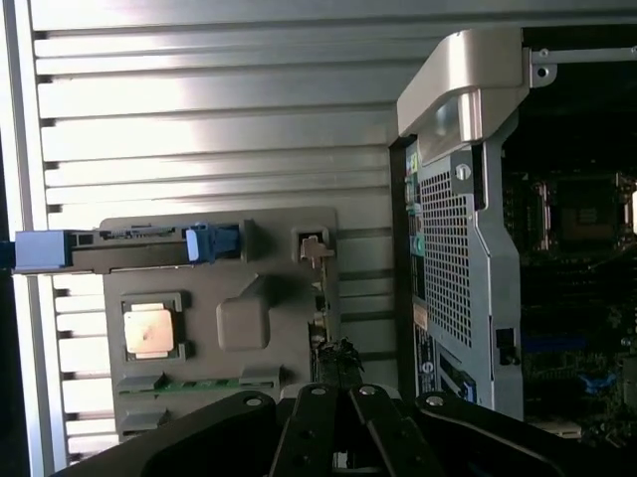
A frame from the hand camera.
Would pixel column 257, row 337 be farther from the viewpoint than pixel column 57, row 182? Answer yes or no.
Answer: No.
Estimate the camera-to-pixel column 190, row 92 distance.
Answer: Pixel column 190, row 92 sits 36 cm from the camera.
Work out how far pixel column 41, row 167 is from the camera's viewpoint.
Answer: In camera coordinates, pixel column 41, row 167 has a depth of 37 cm.
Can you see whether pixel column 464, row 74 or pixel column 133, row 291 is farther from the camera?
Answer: Comparing pixel column 464, row 74 with pixel column 133, row 291, the object at greater depth is pixel column 133, row 291.
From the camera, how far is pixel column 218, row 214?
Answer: Pixel column 218, row 214 is at a depth of 36 cm.
